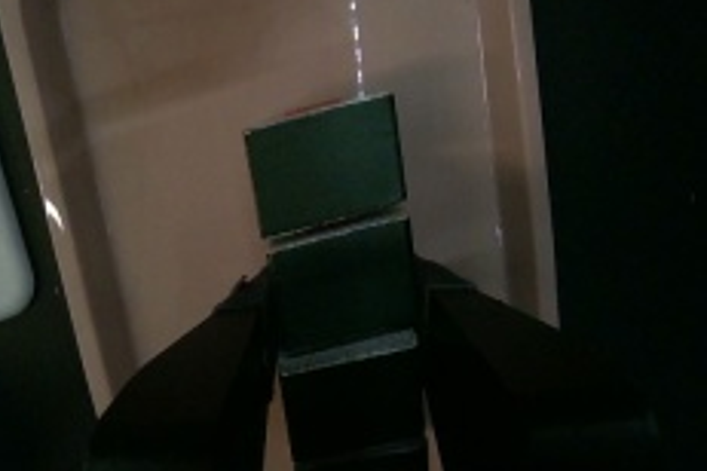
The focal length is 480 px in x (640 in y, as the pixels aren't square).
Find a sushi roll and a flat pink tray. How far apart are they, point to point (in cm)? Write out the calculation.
Sushi roll: at (338, 175), depth ≈ 11.2 cm
Flat pink tray: at (139, 22), depth ≈ 14.7 cm
Offset in the image plane ≈ 7.1 cm
Depth offset = 14.7 - 11.2 = 3.5 cm
Distance = sqrt(offset in the image plane^2 + depth offset^2) = sqrt(7.1^2 + 3.5^2) = 7.9 cm
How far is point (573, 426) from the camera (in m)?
0.072
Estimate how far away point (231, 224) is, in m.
0.159
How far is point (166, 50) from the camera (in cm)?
14.9
